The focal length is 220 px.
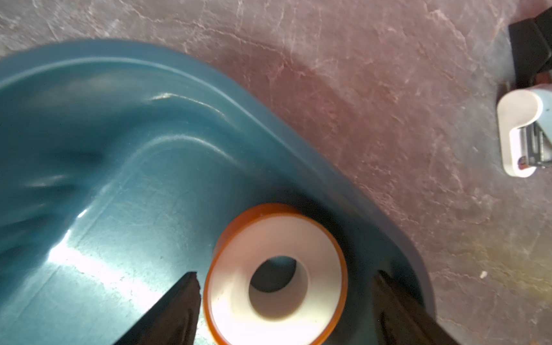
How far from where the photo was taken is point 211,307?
0.103 m

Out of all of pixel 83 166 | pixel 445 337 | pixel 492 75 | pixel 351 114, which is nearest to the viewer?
pixel 445 337

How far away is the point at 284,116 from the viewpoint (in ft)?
0.432

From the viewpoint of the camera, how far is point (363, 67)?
14.1cm

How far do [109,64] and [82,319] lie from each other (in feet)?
0.395

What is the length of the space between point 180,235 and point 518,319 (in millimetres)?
289

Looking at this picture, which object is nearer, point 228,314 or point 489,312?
point 228,314

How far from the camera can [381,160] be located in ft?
0.488

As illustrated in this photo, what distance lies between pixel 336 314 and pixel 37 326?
0.144 metres

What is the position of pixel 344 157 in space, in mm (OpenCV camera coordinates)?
(46, -10, 143)

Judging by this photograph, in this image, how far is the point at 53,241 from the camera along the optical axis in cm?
10.6

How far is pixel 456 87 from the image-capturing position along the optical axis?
0.520 ft

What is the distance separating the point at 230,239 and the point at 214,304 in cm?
2.9

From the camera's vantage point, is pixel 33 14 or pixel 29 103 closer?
pixel 29 103

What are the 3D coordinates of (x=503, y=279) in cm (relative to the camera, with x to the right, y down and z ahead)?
(19.4, 8.5, 18.4)

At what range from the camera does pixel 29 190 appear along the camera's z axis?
90 millimetres

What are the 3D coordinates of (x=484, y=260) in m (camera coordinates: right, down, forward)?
(0.173, 0.068, 0.178)

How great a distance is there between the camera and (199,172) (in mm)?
119

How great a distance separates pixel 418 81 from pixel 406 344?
150mm

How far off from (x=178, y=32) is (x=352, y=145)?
0.393ft

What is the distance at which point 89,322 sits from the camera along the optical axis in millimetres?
113

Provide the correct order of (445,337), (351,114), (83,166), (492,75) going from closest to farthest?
(445,337)
(83,166)
(351,114)
(492,75)

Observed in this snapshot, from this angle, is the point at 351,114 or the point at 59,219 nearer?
the point at 59,219
